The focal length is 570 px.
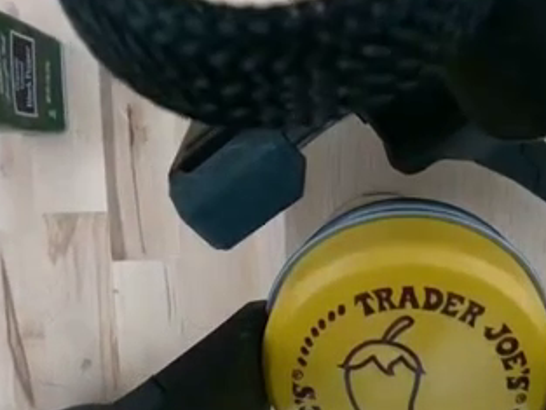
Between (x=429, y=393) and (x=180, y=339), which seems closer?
(x=429, y=393)

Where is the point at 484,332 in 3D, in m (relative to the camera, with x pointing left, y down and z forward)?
(-0.033, 0.020, 0.084)

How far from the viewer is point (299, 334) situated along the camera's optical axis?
0.089m

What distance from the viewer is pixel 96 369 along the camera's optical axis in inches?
14.81

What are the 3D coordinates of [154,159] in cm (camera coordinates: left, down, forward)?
(7.1, -2.7, 36.3)

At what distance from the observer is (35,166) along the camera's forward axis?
37.5 centimetres

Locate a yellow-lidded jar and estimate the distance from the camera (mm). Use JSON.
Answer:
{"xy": [409, 362], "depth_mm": 87}

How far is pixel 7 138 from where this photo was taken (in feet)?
1.235

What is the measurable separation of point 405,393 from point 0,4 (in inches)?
14.59

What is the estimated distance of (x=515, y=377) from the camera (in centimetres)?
8.4

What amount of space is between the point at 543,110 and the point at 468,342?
1.50 inches

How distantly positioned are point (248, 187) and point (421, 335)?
2.18 inches

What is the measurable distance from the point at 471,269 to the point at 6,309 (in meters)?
0.364

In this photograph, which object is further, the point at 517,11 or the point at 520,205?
the point at 520,205

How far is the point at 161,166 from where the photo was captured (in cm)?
36.3

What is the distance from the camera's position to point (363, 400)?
9.0cm

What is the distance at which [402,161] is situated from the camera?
0.128m

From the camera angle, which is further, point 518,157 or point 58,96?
point 58,96
